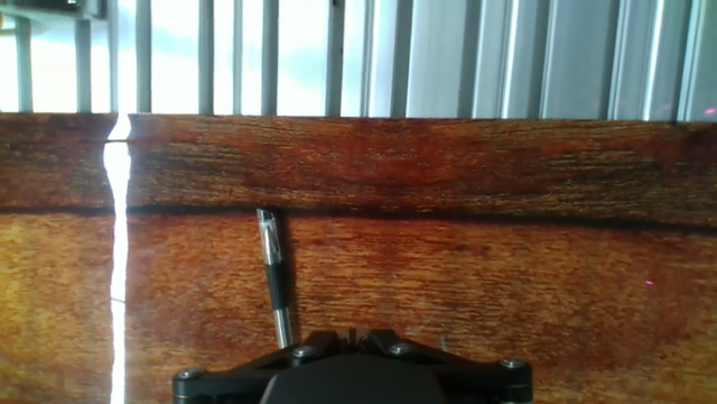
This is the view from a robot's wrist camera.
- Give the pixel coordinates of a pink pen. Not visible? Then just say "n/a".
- n/a
- How far away from the viewer does pixel (33, 295) sit (mm)? No need to be exact.
- 343 millimeters
